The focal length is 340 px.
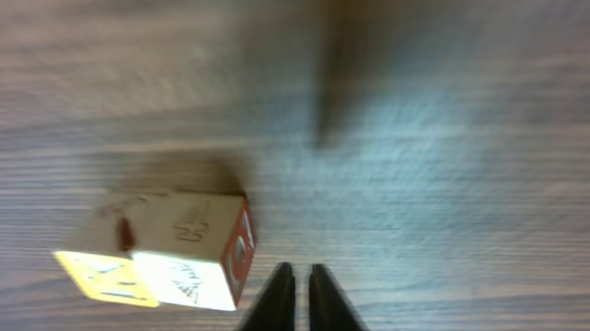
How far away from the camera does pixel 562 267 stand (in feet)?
0.401

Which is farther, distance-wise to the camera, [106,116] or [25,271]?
[25,271]

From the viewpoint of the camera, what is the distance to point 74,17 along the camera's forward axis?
9.5 cm

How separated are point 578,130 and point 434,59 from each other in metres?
0.045

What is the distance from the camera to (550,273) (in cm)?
12.5

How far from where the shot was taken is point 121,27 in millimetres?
94

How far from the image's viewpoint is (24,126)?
0.410ft

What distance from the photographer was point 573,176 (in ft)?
0.322

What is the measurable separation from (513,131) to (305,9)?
6.6cm

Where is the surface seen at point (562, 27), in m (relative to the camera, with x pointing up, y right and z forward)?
(0.031, 0.061, 0.075)

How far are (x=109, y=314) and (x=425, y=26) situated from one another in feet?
0.780

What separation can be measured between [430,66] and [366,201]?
0.051 m

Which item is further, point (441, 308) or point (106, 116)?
point (441, 308)

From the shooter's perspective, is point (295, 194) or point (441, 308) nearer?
point (295, 194)

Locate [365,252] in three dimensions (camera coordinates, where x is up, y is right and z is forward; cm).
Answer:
(-3.5, 2.8, 13.6)

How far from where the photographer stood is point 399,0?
0.254ft

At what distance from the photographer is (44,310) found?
0.231 m

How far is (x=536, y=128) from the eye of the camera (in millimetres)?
91

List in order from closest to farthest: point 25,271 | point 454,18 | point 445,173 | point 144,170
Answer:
1. point 454,18
2. point 445,173
3. point 144,170
4. point 25,271

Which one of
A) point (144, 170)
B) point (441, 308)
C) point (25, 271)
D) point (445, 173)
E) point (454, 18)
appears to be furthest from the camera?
point (25, 271)

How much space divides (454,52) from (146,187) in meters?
0.116

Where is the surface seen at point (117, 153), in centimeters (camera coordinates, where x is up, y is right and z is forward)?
(0.4, -6.5, 12.6)

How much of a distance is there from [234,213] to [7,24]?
8.9 centimetres
